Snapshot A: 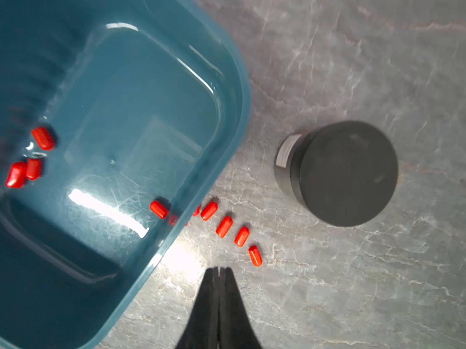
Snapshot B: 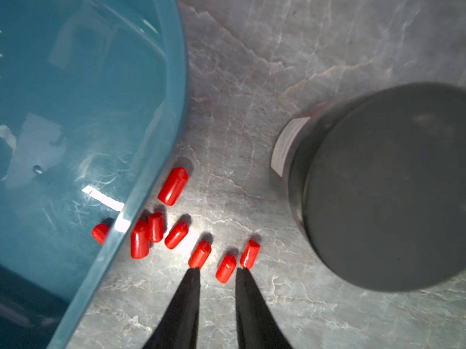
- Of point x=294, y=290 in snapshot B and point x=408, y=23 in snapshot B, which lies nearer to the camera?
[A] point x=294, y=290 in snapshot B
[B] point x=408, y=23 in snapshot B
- [B] point x=408, y=23 in snapshot B
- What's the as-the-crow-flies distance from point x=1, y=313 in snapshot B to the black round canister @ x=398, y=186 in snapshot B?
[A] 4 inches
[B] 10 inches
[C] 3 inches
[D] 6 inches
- [B] 10 inches
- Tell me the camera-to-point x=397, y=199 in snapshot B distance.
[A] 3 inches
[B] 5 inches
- [A] 3 inches
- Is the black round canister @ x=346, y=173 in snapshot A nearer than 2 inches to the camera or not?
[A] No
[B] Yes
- [A] No
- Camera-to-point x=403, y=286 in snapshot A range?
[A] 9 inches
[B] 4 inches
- [A] 9 inches
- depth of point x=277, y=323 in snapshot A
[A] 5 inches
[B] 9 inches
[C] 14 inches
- [B] 9 inches
